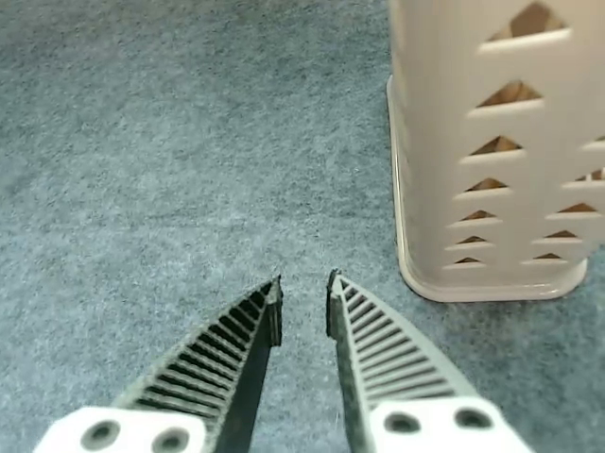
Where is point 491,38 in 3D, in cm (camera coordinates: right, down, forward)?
(3.4, -3.4, 7.7)

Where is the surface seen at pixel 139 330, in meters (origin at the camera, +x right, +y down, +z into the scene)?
(-0.078, 0.050, 0.206)

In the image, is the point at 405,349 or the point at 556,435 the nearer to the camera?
the point at 405,349

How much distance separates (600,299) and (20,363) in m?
0.26

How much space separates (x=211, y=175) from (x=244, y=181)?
22 mm

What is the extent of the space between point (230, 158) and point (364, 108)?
83 millimetres

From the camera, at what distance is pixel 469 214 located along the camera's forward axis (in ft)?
0.41

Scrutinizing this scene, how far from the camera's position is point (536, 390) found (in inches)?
6.12

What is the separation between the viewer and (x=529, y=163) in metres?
0.10

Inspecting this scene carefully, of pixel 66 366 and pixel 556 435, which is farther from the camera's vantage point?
pixel 66 366

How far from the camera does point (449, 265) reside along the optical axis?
157mm

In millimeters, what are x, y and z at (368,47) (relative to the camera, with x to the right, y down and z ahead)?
(42, -113, 270)

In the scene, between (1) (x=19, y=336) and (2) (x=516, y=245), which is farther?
(1) (x=19, y=336)

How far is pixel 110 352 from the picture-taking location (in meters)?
0.20

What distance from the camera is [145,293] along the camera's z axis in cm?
21.6

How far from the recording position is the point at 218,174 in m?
0.24

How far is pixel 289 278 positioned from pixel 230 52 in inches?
7.22

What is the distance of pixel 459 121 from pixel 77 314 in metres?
0.20

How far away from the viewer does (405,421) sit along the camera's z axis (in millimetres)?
69

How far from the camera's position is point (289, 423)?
0.17 m

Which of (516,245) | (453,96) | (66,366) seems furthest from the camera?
(66,366)

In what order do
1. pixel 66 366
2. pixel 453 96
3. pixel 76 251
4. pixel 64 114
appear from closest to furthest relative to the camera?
pixel 453 96
pixel 66 366
pixel 76 251
pixel 64 114

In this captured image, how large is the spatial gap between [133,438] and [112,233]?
0.19 metres
